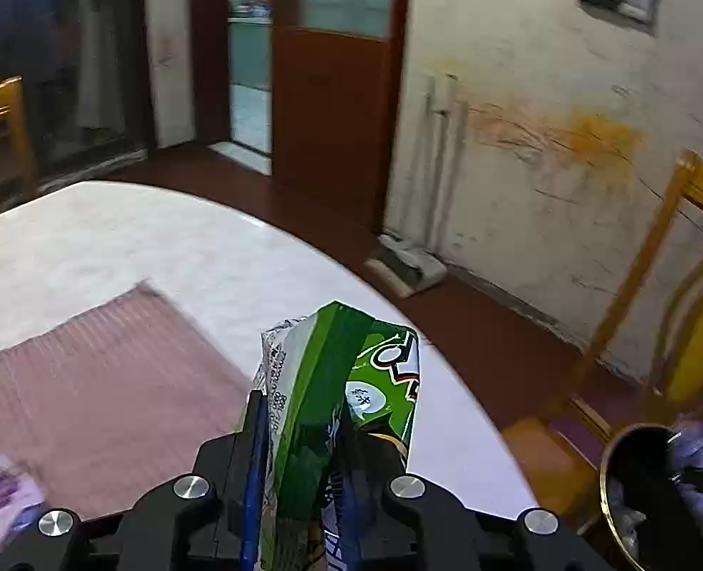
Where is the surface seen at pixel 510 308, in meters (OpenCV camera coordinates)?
(0.648, 0.092, 1.715)

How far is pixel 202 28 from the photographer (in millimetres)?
2344

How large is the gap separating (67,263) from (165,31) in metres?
2.46

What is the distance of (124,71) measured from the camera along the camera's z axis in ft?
7.49

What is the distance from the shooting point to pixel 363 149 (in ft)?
6.20

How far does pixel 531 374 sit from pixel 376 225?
3.216 ft

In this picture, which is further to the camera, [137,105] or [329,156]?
[137,105]

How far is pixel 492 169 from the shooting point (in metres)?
1.53

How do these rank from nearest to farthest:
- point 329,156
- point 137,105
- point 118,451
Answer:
point 118,451
point 329,156
point 137,105

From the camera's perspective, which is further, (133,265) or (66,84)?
(66,84)

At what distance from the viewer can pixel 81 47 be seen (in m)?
2.05

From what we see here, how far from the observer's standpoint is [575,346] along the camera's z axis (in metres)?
1.57

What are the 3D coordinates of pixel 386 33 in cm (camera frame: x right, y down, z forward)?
(18.0, -108.6, 168.5)

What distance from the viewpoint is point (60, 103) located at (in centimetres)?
212.9

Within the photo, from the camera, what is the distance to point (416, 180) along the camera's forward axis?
1779mm

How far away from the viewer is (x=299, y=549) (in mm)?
89

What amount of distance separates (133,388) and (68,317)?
5.24 inches

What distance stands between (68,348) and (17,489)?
163mm

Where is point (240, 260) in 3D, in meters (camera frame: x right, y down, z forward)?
(-0.126, -0.029, 0.492)

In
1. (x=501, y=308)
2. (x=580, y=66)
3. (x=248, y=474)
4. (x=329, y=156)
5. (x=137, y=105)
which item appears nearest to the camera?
(x=248, y=474)

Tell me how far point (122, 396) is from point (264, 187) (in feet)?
7.04

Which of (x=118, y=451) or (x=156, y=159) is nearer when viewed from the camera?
(x=118, y=451)

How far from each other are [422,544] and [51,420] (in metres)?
0.35
